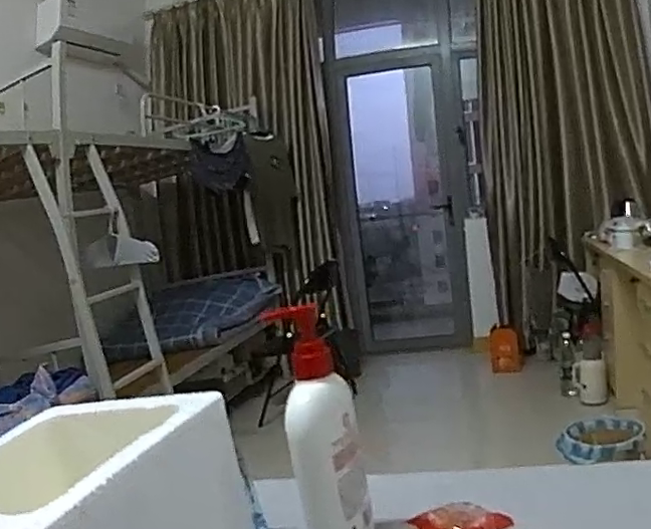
[INFO] sensor-to-spot at column 546, row 419 distance: 8.0 ft.
[INFO] the spot at column 449, row 392 z distance from camera: 10.0 ft.
[INFO] the spot at column 396, row 412 or the spot at column 227, row 265 farther away: The spot at column 227, row 265.
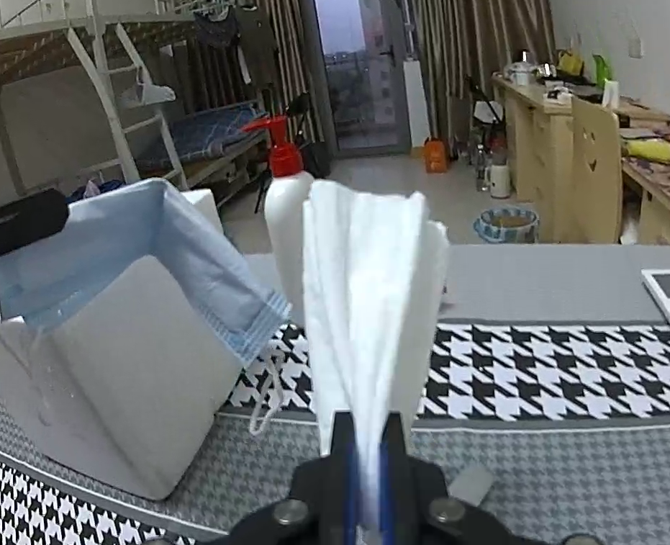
[INFO] sensor-to-spot at column 618, row 499 distance: 0.6 ft.
[INFO] the spot at column 249, row 29 z distance from camera: 9.9 ft.
[INFO] the spot at column 442, row 214 or the spot at column 635, row 221 farther away: The spot at column 442, row 214.
